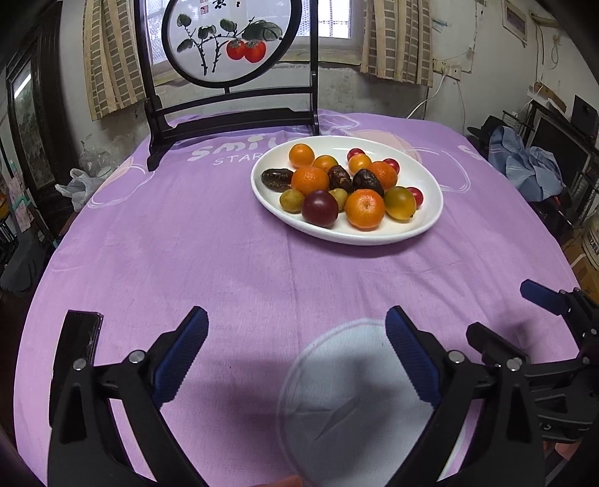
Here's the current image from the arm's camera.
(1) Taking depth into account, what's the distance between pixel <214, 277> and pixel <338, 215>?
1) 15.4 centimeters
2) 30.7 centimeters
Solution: 1)
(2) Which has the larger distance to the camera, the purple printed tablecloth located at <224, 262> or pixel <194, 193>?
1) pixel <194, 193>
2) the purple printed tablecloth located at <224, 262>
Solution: 1)
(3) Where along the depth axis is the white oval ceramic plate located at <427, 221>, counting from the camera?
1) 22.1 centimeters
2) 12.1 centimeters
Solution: 1)
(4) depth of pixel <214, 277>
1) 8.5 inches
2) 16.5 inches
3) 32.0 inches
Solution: 1)
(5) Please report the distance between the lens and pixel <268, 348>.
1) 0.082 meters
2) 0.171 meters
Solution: 2)
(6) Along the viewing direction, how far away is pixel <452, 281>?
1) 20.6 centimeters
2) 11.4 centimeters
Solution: 1)
